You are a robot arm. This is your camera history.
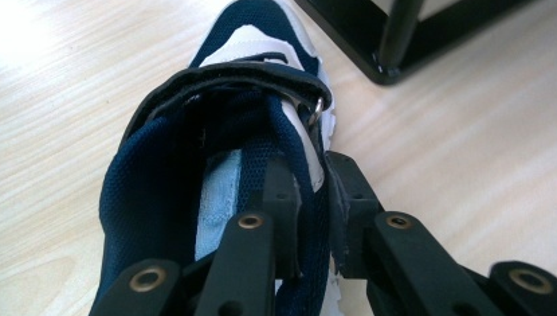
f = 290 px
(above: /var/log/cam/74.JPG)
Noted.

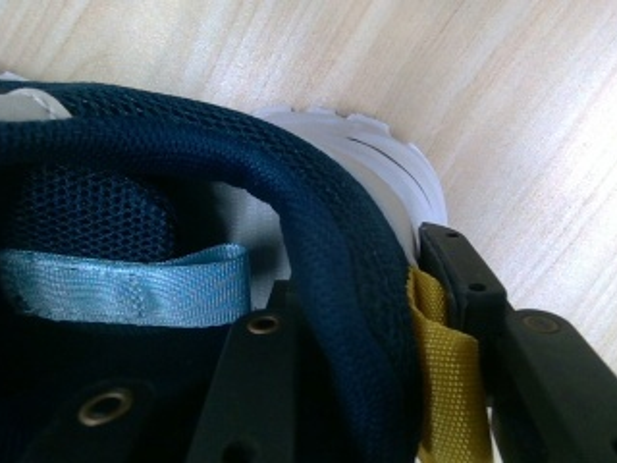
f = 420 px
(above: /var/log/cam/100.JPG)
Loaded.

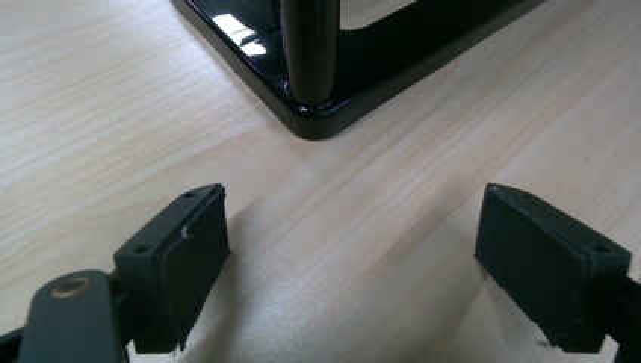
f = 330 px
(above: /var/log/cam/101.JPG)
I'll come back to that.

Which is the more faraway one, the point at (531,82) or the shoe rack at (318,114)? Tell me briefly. the point at (531,82)
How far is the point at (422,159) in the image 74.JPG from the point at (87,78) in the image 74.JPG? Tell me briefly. Roughly 24.8 cm.
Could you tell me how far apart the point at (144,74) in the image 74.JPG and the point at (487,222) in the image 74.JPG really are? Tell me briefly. Straight line: 24.7 cm.
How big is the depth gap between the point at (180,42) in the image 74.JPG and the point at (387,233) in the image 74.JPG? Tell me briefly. Close to 16.4 cm.
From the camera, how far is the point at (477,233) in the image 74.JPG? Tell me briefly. Somewhere near 15.7 cm.
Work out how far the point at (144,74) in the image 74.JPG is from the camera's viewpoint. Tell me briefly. It's roughly 22.2 cm from the lens.
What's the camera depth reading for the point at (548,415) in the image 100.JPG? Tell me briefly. Approximately 5.1 cm.
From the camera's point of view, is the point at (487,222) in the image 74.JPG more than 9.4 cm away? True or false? True.
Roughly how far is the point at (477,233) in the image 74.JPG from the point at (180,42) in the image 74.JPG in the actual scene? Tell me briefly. 24.0 cm
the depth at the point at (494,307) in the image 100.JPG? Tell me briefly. 7.3 cm from the camera.
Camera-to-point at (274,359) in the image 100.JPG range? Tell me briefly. It's about 6.5 cm away.
